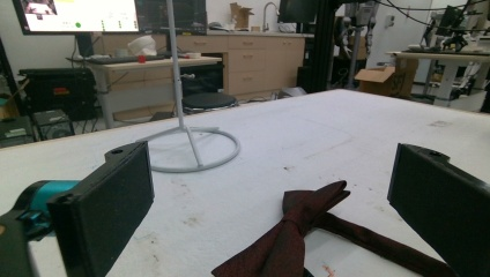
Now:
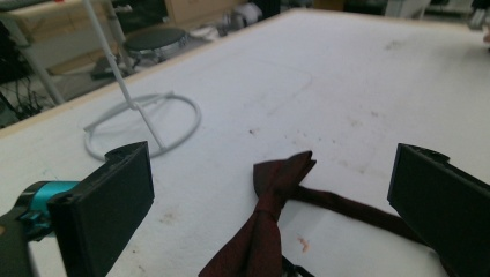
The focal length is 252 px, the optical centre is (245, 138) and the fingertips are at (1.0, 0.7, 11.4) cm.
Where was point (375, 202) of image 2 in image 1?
[415, 248]
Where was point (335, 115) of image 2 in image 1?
[373, 169]
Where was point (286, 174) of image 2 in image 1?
[316, 197]
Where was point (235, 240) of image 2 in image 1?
[257, 243]
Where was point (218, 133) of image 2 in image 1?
[254, 164]
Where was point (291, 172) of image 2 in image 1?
[323, 196]
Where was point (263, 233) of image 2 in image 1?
[287, 238]
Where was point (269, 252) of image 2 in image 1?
[292, 253]
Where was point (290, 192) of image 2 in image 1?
[319, 217]
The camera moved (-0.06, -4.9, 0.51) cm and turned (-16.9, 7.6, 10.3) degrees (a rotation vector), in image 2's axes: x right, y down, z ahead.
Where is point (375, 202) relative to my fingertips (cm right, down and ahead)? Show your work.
In image 1: (415, 248)
Lens distortion: small
With the camera's turn undone = (415, 248) rotated by (16.9, -7.6, -10.3) degrees = (370, 139)
Shift in y = 139 - 202 = -63 px
Pixels from centre = 139 - 138 = 1 px
Depth = (focal length * move down - pixels from centre * move ahead) / shift = (252 * (-4.9) - 1 * 0.51) / (-63) = (-1234.8 - 0.51) / (-63) = -1235.31 / (-63) = 19.6 cm
Right of the camera = (x - centre x) * depth / focal length = (375 - 245) * 19.6 / 252 = 10.1 cm
Down from the camera = (y - centre y) * depth / focal length = (202 - 138) * 19.6 / 252 = 5.0 cm
Offset = (right, down, depth) - fingertips = (10.1, 5.0, 19.6) - (1.0, 0.7, 11.4) = (9.1, 4.3, 8.2) cm
Between the fingers? no
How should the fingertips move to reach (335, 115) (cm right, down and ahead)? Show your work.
In image 1: (373, 169)
Lens distortion: small
With the camera's turn undone = (373, 169) rotated by (16.9, -7.6, -10.3) degrees = (332, 75)
Shift in y = 75 - 115 = -40 px
Pixels from centre = 75 - 138 = -63 px
Depth = (focal length * move down - pixels from centre * move ahead) / shift = (252 * (-4.9) - (-63) * 0.51) / (-40) = (-1234.8 - (-32.13)) / (-40) = -1202.67 / (-40) = 30.1 cm
Right of the camera = (x - centre x) * depth / focal length = (335 - 245) * 30.1 / 252 = 10.8 cm
Down from the camera = (y - centre y) * depth / focal length = (115 - 138) * 30.1 / 252 = -2.7 cm
Offset = (right, down, depth) - fingertips = (10.8, -2.7, 30.1) - (1.0, 0.7, 11.4) = (9.8, -3.4, 18.7) cm
Between the fingers? no
